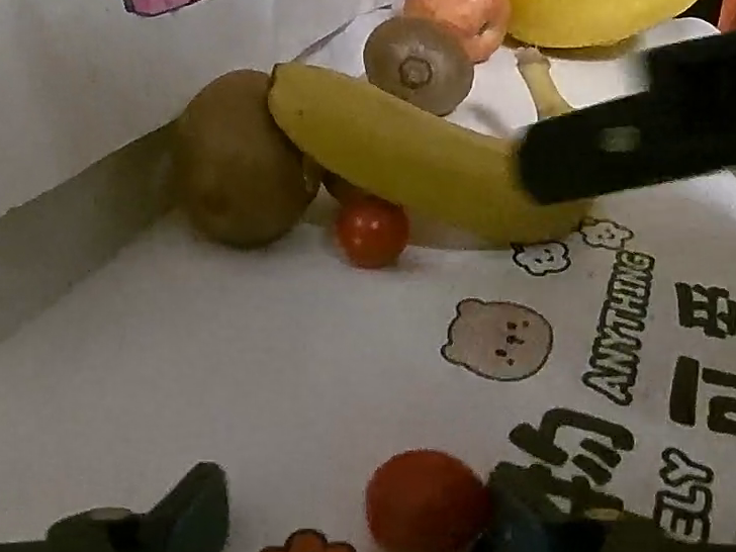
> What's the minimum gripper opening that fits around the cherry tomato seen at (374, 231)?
Just about 2.5 centimetres.
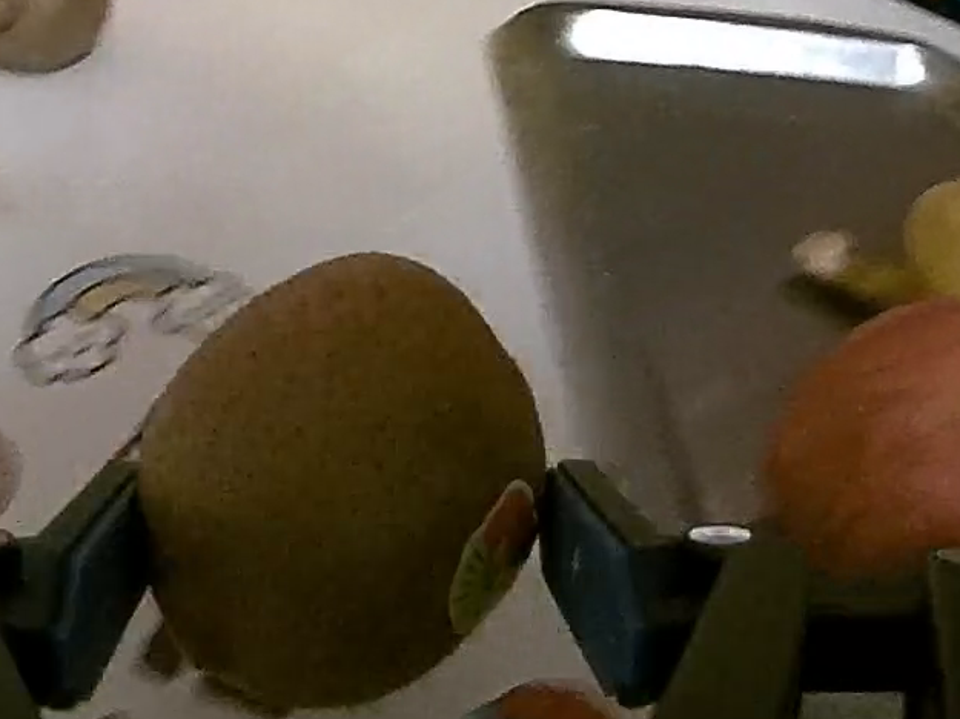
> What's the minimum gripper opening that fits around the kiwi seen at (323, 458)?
Just about 4.2 centimetres.
